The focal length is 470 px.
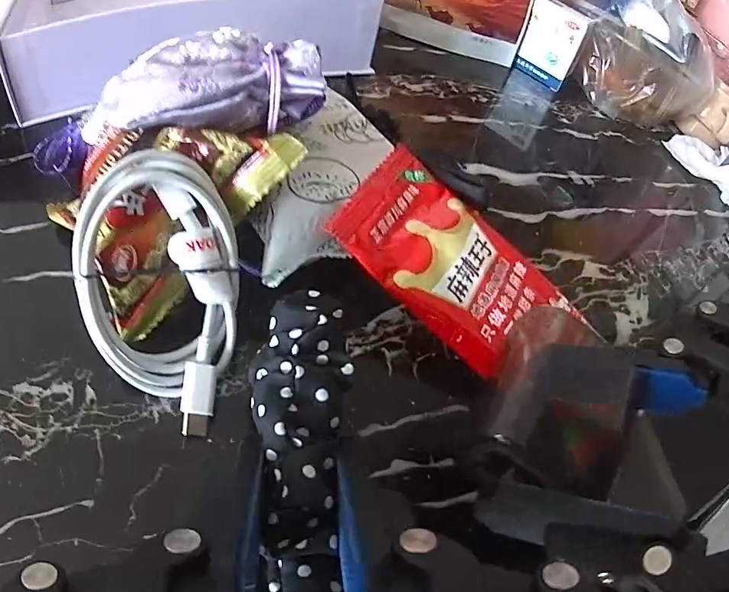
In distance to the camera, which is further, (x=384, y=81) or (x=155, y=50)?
(x=384, y=81)

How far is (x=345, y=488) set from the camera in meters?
0.10

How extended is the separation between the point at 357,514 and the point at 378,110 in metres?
0.24

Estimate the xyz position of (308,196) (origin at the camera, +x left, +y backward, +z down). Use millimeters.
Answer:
(19, -160, -35)

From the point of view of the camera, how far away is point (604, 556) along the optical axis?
0.09 m

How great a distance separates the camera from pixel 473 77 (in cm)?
33.5

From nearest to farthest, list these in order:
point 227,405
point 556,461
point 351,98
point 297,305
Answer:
point 556,461, point 297,305, point 227,405, point 351,98

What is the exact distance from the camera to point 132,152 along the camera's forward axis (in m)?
0.13

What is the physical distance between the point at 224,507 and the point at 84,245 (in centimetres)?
8.4

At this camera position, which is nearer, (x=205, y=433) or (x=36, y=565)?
(x=36, y=565)

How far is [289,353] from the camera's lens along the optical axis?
11.9cm

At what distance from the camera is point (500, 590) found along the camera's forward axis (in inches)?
2.68

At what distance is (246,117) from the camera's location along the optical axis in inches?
5.61

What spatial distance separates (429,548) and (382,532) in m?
0.01

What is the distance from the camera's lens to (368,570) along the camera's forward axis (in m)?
0.07

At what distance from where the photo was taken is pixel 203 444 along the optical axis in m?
0.14

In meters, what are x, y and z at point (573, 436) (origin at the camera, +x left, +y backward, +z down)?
(-0.053, -0.104, 0.033)

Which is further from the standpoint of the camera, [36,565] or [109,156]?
[109,156]

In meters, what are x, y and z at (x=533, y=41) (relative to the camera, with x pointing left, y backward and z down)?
(-0.153, -0.348, -0.219)

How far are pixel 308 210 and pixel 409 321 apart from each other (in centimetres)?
5.9

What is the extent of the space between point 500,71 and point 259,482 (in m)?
0.38

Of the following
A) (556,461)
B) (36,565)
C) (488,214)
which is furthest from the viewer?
(488,214)

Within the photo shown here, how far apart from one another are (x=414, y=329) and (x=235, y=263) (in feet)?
0.24
